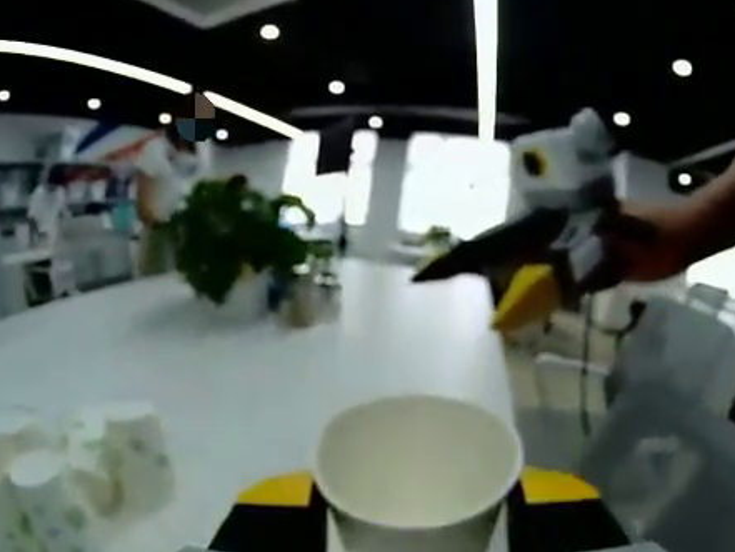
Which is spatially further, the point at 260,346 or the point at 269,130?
the point at 269,130

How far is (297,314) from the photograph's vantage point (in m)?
0.736

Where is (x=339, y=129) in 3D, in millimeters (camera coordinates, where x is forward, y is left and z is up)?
(2197, 203, 966)

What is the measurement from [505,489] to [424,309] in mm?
938

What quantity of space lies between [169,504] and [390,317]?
2.316 ft

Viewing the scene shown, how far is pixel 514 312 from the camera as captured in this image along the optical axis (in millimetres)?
211

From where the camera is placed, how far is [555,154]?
239 mm

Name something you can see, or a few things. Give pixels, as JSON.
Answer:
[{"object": "upright paper cup", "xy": [417, 512]}]

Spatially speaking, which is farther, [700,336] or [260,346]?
[700,336]

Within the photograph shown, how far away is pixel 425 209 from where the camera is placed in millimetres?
5301

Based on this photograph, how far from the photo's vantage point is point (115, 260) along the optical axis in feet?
7.050

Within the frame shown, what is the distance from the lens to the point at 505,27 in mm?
2418

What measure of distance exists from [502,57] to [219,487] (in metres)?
3.900

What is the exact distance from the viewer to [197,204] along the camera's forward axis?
25.06 inches

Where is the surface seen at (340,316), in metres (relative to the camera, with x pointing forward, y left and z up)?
(0.852, 0.064, -0.095)

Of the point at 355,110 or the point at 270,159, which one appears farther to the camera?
the point at 270,159

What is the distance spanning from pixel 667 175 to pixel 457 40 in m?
3.476

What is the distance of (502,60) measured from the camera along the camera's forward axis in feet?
9.866
